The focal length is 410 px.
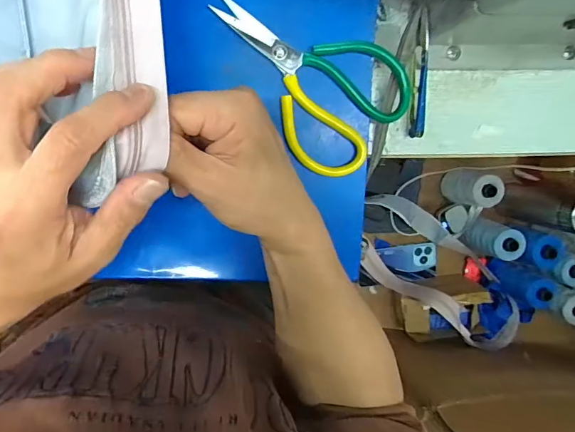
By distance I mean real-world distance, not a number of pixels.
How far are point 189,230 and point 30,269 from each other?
0.21 meters

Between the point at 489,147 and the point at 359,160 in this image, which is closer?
the point at 359,160

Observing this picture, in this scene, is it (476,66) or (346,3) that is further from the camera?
(476,66)

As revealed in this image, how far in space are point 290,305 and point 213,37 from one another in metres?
0.25

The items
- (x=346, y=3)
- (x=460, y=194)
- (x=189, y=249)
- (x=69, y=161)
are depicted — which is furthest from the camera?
(x=460, y=194)

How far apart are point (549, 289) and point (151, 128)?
0.80m

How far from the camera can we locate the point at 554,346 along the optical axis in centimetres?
81.6

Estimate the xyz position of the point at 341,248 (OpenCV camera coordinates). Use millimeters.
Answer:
(52, 31, 407)

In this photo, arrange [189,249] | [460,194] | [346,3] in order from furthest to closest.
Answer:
[460,194]
[189,249]
[346,3]

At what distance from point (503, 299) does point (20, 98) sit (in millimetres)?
875

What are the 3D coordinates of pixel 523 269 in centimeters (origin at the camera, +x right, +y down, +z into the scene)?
(42.3, 9.5, 78.6)

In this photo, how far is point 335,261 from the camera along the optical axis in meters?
0.31

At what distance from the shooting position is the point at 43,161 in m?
0.17

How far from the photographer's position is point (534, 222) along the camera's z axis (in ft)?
2.54

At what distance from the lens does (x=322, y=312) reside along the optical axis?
30.5 cm

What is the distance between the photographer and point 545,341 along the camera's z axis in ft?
2.78

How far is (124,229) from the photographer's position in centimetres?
20.3

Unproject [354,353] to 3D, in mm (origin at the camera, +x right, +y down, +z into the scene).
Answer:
(49, 102, 314)

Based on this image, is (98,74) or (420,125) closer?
(98,74)

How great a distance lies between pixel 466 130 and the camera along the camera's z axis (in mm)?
430

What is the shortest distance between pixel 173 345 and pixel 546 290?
714 mm

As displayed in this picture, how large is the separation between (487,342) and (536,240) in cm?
23.0

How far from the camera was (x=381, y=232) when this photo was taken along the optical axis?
86.1cm
